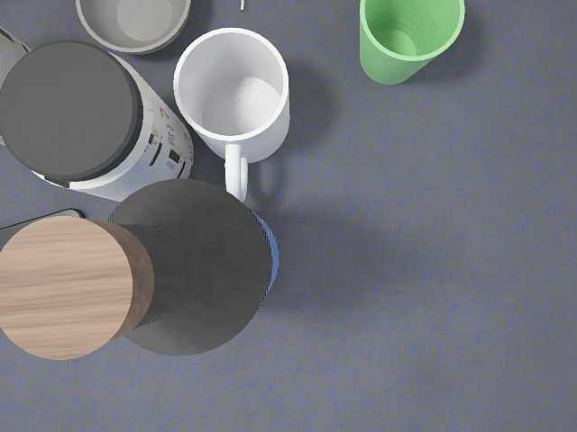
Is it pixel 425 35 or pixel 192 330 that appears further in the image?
pixel 425 35

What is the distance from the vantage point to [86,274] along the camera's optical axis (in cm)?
11.0

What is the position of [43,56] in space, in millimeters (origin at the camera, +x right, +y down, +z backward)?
(-127, -83, -273)

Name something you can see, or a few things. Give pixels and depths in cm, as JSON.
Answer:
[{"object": "bottle", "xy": [123, 274], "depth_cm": 11.0}, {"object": "cup", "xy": [406, 35], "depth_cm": 41.5}]

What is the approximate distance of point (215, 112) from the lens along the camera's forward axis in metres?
0.413

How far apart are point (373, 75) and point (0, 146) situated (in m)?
0.300

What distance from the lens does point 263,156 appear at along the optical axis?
0.403 metres

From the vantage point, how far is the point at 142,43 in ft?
1.359

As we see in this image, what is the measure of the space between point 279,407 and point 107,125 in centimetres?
25.0

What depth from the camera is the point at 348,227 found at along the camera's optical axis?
41.0cm

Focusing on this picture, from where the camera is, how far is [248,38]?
1.097 ft

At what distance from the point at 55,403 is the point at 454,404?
308 mm

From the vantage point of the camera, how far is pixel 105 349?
0.407m

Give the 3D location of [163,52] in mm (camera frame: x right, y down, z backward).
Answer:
(-100, -131, -420)

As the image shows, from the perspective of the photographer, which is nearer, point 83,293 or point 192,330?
point 83,293

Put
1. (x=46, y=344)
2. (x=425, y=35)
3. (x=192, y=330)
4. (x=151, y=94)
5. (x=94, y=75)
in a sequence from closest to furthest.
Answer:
(x=46, y=344), (x=192, y=330), (x=94, y=75), (x=151, y=94), (x=425, y=35)

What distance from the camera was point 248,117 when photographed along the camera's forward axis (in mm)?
412

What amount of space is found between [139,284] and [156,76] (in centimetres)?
33.8
